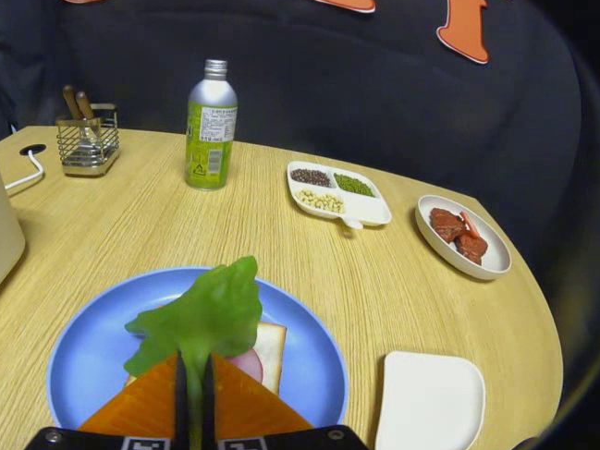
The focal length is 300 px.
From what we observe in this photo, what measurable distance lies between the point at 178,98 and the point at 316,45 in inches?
13.47

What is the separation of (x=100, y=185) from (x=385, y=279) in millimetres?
404

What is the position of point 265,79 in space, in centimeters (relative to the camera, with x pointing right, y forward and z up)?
(-4.7, 58.0, 35.7)

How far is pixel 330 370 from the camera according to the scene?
20.0 cm

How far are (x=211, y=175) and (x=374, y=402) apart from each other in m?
0.36

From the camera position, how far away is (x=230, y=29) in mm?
499

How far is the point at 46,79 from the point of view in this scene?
0.54m

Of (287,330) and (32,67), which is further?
(32,67)

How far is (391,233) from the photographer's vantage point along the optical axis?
0.44 meters

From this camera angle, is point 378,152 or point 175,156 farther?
point 378,152

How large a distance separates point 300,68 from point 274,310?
56.1 centimetres

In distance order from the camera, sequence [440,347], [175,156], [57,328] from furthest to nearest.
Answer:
[175,156], [440,347], [57,328]

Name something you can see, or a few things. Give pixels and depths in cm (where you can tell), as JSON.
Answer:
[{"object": "round wooden table", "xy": [116, 214], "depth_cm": 31.1}, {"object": "leafy greens", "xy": [208, 320]}, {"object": "white tray", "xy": [429, 408]}, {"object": "wire holder", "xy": [89, 139]}, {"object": "green-labelled bottle", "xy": [211, 127], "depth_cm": 34.7}, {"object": "blue plate", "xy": [91, 345], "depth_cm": 15.4}]

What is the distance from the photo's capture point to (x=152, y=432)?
0.06 meters

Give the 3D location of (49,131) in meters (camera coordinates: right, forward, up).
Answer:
(-0.529, 0.472, 0.258)

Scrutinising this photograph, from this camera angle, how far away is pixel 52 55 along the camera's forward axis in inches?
19.11

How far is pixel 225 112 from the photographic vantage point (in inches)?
13.50

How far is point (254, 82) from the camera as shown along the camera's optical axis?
1.919 feet
